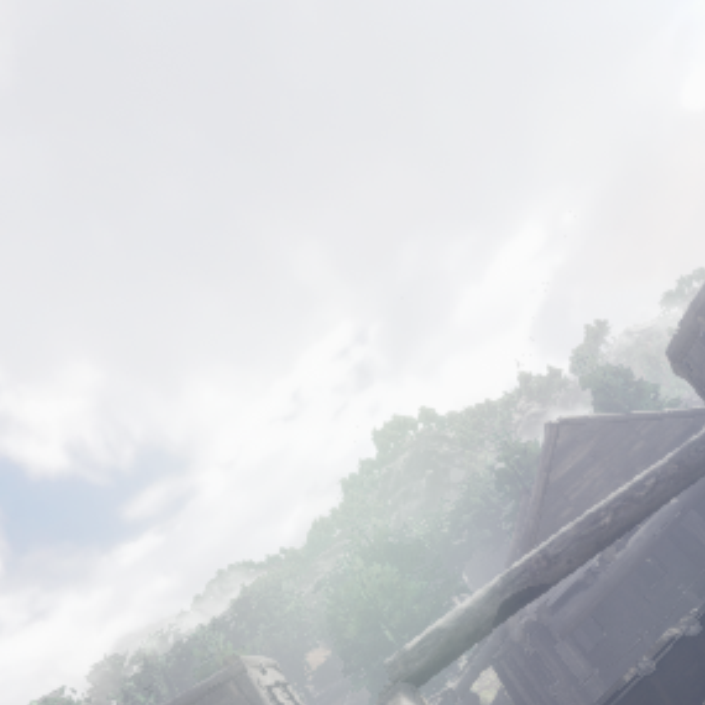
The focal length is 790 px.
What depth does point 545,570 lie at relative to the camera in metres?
9.41

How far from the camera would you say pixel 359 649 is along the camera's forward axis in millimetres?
54996

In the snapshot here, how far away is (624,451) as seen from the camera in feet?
77.6

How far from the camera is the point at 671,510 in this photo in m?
20.4

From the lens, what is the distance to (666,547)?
2217 centimetres

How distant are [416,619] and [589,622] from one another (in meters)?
13.0

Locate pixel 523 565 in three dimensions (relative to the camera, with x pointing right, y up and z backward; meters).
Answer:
(2.07, -2.41, -9.54)

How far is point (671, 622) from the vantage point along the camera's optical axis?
2062 centimetres

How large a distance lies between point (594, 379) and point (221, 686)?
25897mm

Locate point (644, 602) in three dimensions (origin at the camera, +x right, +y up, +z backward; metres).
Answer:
(8.05, -6.66, -21.74)

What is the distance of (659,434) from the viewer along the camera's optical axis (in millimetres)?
23700

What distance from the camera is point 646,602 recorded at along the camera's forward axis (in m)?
21.7

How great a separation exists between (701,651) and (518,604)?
12.4 feet

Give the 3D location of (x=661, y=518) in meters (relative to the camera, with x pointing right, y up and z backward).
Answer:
(8.12, -4.25, -20.37)

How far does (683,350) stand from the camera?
1410 cm
